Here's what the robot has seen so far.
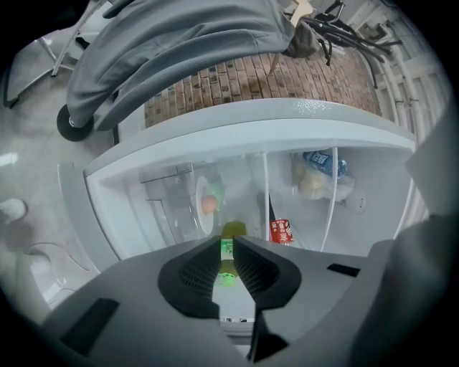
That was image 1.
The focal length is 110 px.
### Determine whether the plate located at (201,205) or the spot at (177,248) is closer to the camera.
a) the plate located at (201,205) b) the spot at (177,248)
b)

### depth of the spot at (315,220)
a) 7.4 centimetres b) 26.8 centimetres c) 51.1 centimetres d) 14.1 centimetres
c)

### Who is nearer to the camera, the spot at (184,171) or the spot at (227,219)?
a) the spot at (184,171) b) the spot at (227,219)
a)

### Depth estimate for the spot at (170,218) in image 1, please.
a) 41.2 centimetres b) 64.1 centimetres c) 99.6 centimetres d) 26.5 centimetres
d)

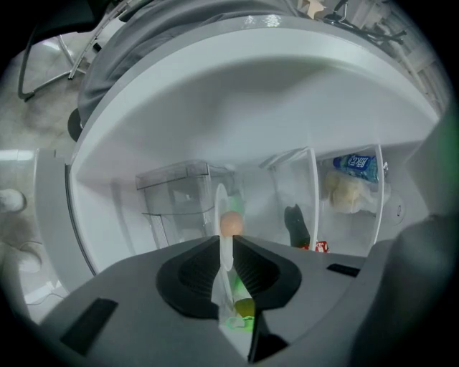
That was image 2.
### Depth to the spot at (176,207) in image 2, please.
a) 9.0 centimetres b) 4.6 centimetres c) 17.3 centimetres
c)

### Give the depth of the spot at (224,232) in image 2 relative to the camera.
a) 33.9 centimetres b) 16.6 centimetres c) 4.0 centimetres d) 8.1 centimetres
b)

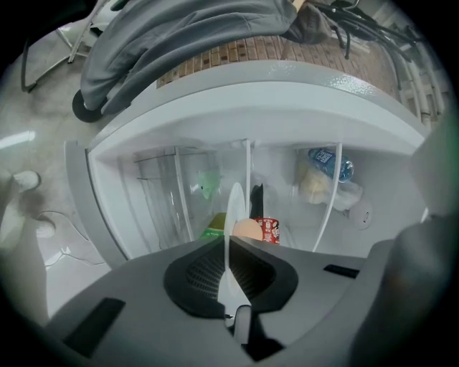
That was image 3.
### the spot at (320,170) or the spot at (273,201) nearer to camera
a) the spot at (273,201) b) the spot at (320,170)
b)

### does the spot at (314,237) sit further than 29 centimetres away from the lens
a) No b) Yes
b)

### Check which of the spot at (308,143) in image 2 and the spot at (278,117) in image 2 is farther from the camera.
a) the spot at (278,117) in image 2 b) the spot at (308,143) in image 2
b)

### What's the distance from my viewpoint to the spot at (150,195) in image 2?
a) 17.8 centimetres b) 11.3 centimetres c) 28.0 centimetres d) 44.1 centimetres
a)

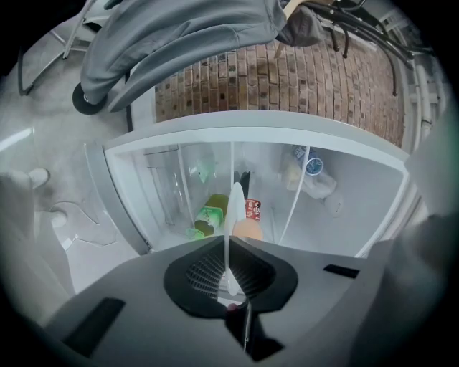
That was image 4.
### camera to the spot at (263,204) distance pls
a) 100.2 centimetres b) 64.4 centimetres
b)

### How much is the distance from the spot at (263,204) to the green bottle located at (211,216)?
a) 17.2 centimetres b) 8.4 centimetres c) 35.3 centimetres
c)

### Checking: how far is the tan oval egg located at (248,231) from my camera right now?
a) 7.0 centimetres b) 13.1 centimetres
b)

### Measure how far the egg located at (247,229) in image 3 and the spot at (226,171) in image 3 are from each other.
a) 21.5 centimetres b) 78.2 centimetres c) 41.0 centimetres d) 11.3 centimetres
c)

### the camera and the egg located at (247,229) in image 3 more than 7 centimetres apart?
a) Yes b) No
a)

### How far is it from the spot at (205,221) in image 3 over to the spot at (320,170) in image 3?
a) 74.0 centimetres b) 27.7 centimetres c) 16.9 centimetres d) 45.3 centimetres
d)

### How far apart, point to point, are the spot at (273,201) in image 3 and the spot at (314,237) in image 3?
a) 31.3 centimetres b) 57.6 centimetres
a)

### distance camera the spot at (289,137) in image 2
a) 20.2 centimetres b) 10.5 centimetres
b)

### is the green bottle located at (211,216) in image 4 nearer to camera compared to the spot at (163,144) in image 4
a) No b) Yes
a)

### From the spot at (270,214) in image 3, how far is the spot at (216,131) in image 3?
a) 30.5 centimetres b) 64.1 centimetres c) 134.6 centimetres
a)

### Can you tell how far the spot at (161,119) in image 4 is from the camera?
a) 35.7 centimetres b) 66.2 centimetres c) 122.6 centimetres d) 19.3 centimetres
b)

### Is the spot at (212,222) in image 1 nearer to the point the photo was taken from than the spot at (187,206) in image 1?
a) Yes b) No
b)

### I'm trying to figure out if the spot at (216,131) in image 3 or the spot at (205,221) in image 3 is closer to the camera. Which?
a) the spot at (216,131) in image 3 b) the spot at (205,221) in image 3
a)

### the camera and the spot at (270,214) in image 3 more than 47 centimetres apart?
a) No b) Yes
a)

